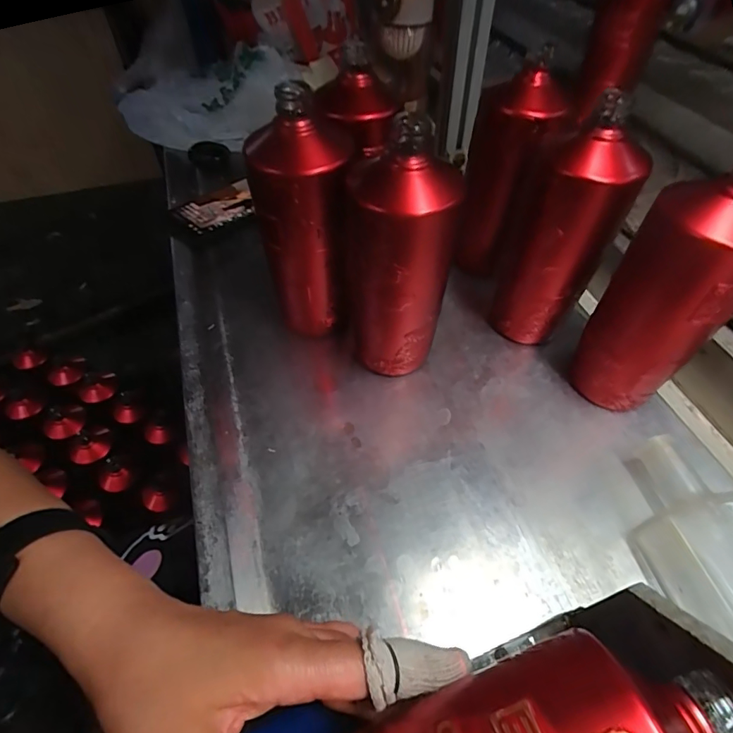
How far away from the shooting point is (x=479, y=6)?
0.521 metres

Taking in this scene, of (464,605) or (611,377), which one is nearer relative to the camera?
(464,605)

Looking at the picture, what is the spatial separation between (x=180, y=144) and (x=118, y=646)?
29.92 inches

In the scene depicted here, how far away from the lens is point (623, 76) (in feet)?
2.037

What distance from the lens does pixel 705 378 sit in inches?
17.07

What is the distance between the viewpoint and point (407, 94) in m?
0.581

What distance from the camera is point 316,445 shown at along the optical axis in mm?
381

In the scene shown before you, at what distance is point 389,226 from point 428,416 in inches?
7.09

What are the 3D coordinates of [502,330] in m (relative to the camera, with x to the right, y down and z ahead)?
(0.143, -0.038, 0.464)

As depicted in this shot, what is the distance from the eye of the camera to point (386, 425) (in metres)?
0.394

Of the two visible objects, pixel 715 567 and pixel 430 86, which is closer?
pixel 715 567

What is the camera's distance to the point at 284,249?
38.7cm

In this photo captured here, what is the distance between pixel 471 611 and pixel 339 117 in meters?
0.404

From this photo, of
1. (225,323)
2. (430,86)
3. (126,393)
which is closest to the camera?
(225,323)

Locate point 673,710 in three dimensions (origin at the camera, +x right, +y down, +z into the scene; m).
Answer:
(0.125, 0.140, 0.179)

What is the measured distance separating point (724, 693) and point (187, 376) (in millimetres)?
412

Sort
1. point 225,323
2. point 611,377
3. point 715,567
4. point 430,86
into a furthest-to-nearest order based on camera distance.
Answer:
point 430,86
point 225,323
point 611,377
point 715,567

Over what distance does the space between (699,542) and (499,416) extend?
0.541 feet

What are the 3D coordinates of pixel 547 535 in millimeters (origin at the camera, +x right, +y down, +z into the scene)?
(137, 128, 334)

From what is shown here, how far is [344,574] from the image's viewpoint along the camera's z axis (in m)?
0.313

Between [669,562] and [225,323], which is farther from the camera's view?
[225,323]

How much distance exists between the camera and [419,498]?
34.9 cm

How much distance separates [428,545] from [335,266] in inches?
9.46
